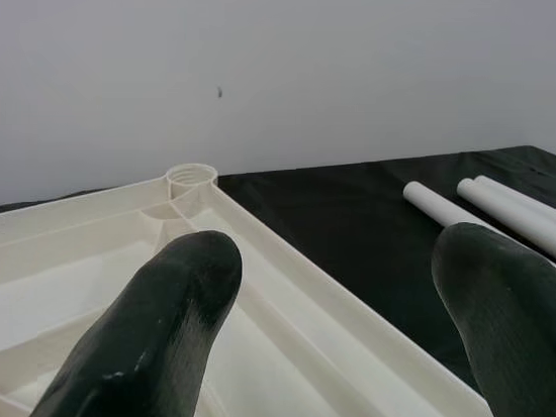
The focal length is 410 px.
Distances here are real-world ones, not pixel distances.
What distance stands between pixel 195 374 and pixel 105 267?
0.270 meters

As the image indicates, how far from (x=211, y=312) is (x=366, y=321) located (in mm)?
215

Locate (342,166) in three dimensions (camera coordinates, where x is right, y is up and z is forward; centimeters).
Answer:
(8.4, 5.5, 53.5)

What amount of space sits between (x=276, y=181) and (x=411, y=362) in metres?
0.285

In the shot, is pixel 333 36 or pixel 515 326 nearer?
pixel 515 326

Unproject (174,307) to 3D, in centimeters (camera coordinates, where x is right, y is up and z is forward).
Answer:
(-1.6, -1.6, 6.5)

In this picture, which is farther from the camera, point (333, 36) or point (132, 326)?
point (333, 36)

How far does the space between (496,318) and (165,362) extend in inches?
2.26

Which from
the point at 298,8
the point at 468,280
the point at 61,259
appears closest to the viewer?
the point at 468,280

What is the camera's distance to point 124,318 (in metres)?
0.063

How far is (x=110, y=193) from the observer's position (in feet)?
1.213

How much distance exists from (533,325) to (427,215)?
422mm

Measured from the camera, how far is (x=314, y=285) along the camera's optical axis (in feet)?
1.019

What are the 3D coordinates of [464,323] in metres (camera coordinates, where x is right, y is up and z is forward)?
(0.040, -0.025, 0.085)

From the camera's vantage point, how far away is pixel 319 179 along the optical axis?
0.499 metres

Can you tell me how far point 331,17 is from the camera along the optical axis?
433 millimetres

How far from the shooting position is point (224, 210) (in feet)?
1.237

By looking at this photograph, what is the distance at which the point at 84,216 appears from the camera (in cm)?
35.2

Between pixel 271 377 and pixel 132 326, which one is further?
pixel 271 377

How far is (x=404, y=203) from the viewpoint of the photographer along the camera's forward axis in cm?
48.7

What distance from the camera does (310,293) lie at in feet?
1.007

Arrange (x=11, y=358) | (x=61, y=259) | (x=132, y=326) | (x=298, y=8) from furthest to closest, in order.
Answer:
1. (x=298, y=8)
2. (x=61, y=259)
3. (x=11, y=358)
4. (x=132, y=326)

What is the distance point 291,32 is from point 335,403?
1.155 feet
